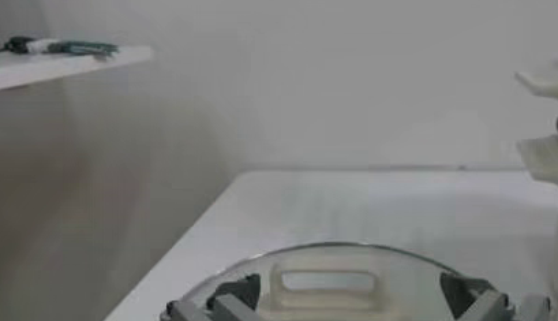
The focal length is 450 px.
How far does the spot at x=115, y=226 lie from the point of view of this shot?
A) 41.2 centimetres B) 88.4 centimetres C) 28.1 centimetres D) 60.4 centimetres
B) 88.4 centimetres
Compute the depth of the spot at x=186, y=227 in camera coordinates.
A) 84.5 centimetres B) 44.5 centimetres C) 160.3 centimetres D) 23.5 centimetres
A) 84.5 centimetres
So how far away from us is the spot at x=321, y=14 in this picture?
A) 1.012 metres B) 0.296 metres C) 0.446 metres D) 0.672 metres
D) 0.672 metres
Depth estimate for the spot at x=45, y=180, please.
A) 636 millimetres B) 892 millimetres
B) 892 millimetres
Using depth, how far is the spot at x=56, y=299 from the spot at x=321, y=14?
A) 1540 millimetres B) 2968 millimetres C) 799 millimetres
C) 799 millimetres
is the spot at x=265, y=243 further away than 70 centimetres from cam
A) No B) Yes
A) No
